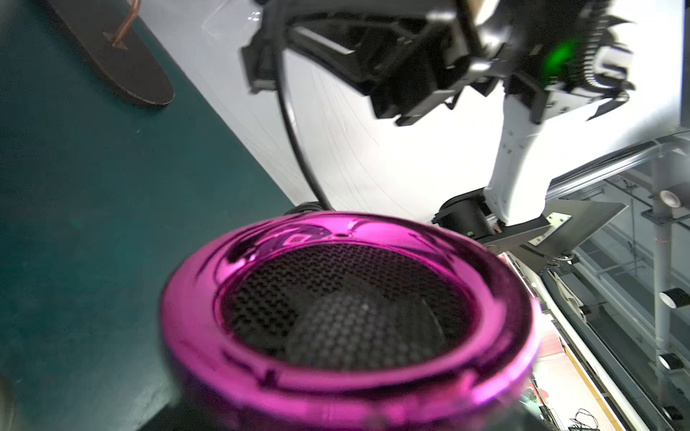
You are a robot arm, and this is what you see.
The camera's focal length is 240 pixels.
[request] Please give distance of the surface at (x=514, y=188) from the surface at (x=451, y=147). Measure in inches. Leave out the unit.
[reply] 15.1
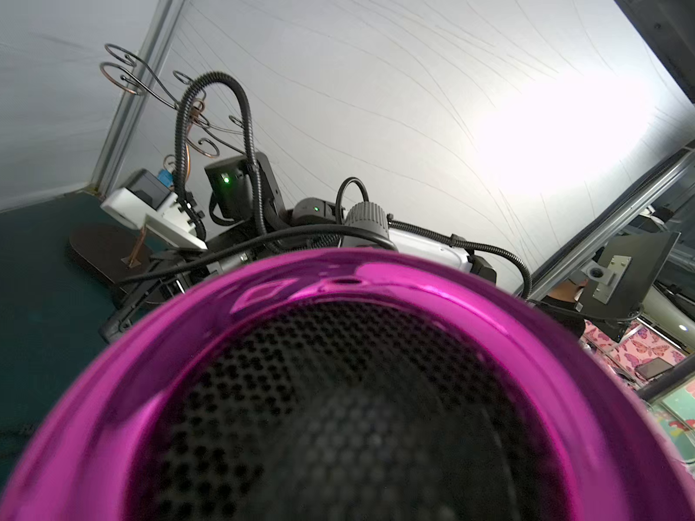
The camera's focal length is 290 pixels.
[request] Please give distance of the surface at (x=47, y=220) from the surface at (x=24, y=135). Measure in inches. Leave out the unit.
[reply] 5.5
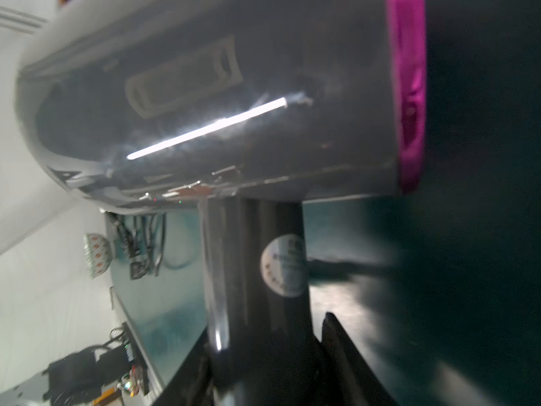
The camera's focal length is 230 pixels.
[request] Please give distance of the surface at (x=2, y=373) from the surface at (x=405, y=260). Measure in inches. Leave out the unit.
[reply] 41.7
